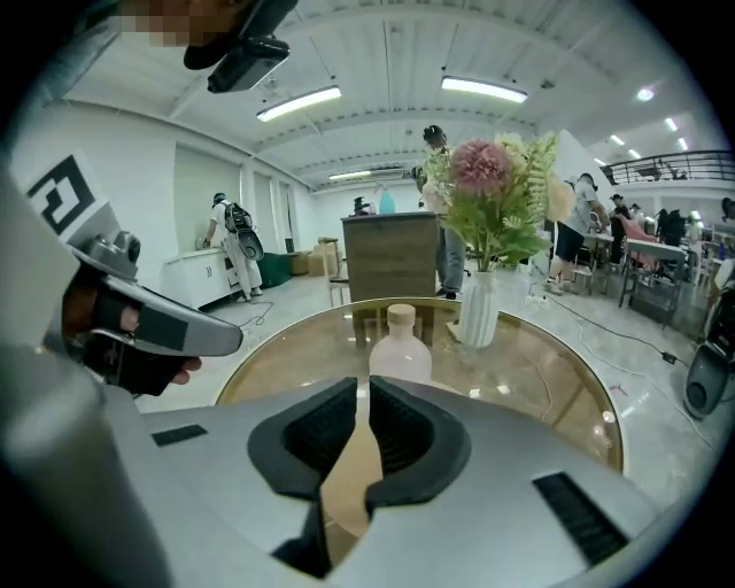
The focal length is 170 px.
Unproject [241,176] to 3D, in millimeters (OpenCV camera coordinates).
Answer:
(-2468, -2247, 2616)

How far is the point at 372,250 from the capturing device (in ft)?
2.84

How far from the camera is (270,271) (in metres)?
2.83

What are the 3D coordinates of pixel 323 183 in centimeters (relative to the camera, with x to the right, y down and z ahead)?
(-123.5, -304.5, 441.5)

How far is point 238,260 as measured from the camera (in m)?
1.98

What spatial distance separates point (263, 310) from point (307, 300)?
527 mm

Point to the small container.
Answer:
[400, 345]

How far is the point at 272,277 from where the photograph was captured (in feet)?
9.46

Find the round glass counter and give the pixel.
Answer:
(540, 373)

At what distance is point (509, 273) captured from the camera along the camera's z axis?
2.49 meters

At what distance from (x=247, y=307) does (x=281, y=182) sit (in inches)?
140.71

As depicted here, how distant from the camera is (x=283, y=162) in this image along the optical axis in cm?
335.8

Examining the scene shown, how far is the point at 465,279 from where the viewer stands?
232.5 centimetres

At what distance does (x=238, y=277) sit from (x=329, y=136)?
3086 mm

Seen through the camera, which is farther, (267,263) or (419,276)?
(267,263)

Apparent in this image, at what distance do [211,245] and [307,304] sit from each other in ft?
5.44

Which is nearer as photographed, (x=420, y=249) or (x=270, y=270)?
(x=420, y=249)

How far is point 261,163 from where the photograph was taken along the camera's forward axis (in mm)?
2940

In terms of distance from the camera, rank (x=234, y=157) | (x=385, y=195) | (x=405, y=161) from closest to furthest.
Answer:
(x=385, y=195), (x=234, y=157), (x=405, y=161)
